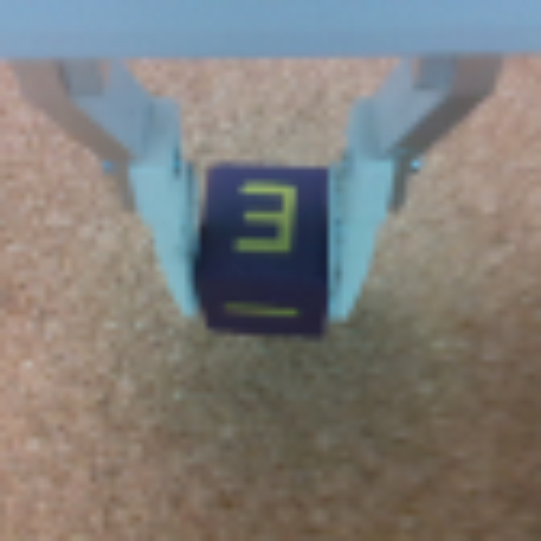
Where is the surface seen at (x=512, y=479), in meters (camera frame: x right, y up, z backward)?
(0.068, -0.061, -0.199)

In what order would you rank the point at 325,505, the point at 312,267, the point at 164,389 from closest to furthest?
the point at 312,267 < the point at 325,505 < the point at 164,389

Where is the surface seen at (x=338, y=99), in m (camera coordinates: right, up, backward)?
(0.025, 0.072, -0.282)

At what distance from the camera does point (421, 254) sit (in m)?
0.240

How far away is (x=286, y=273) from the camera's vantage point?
0.177 meters

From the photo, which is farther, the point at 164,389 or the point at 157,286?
the point at 157,286

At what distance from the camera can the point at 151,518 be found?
19.8 centimetres

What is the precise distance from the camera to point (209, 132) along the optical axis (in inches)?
10.93

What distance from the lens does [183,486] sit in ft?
0.665

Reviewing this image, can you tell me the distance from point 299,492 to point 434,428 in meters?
0.046

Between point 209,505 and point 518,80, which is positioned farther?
point 518,80

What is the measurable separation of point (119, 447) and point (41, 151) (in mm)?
133

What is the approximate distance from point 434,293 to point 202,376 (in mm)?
83

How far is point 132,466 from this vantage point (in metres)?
0.207

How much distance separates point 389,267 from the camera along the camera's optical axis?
0.782 feet

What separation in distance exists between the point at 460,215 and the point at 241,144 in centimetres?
9.0

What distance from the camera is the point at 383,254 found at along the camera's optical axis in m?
0.241

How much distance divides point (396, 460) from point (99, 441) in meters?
0.091

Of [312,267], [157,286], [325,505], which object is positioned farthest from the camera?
[157,286]

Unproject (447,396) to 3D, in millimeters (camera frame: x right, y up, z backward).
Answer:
(53, -39, -213)

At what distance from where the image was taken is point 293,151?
0.269 meters

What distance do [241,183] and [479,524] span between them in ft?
0.385
